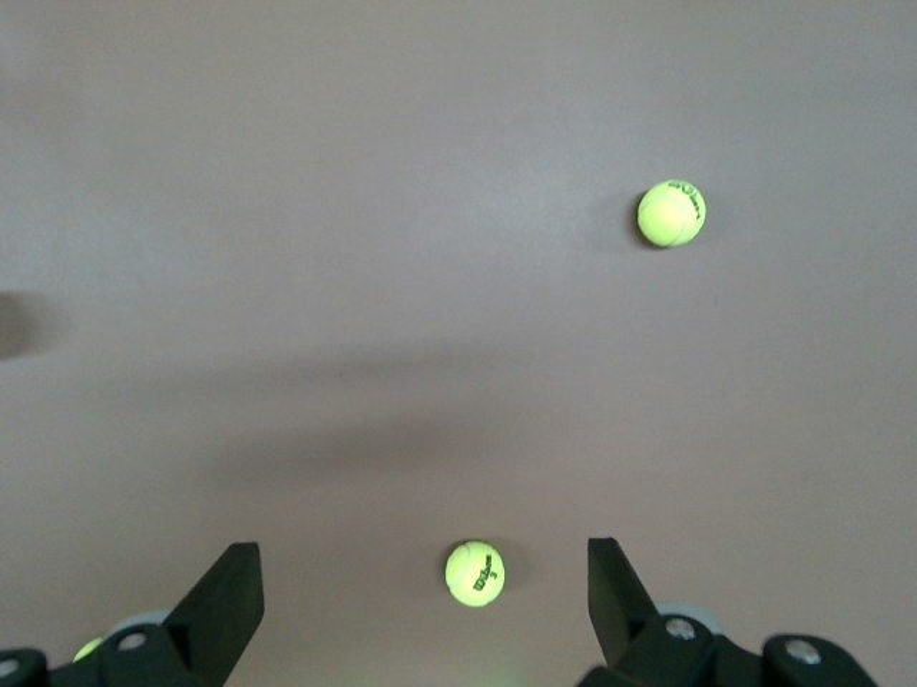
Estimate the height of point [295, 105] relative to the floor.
Approximately 0.0 inches.

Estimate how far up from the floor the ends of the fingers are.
Approximately 18.8 inches.

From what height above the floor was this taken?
Approximately 24.8 inches.

